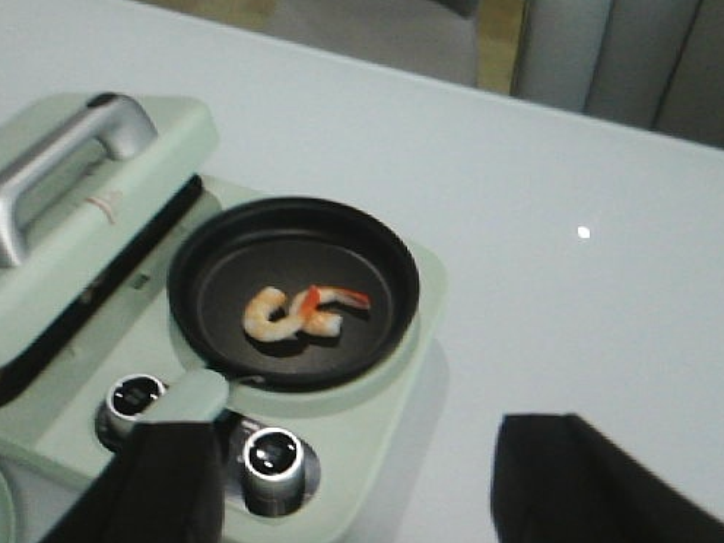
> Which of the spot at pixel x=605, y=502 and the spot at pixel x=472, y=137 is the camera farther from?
spot at pixel x=472, y=137
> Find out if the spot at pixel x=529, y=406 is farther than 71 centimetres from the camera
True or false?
false
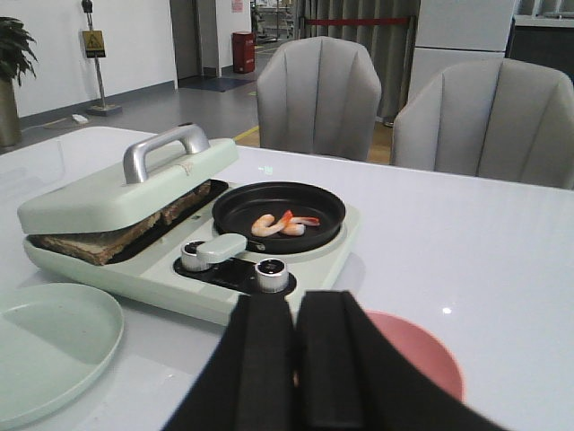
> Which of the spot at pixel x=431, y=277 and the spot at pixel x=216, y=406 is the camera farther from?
spot at pixel x=431, y=277
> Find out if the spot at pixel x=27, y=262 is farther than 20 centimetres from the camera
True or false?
true
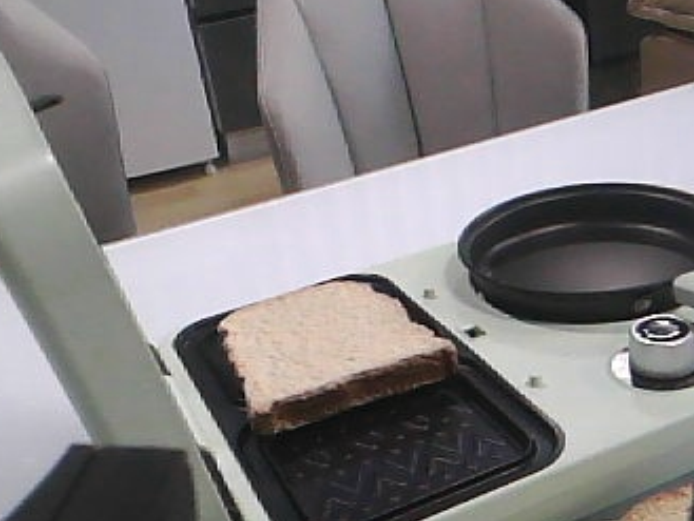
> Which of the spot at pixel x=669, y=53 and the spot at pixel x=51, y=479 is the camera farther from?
spot at pixel x=669, y=53
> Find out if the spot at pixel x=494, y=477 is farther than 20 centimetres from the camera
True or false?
true
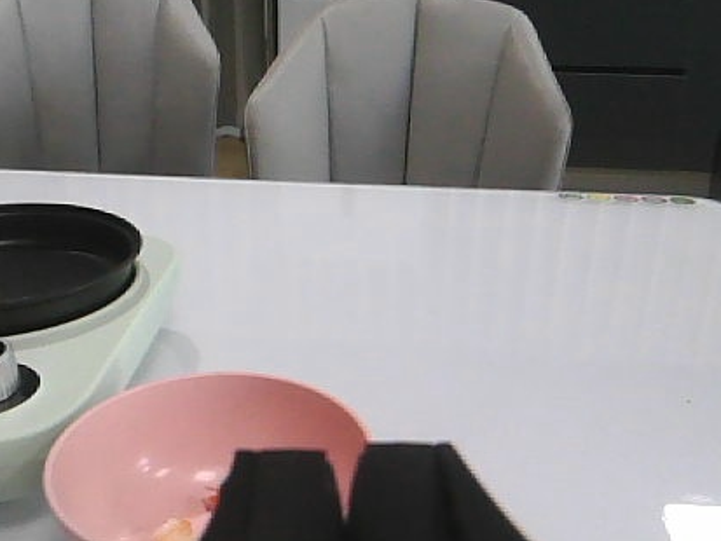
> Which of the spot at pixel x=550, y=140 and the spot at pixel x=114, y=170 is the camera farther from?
spot at pixel x=114, y=170
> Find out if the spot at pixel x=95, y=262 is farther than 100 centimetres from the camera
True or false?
false
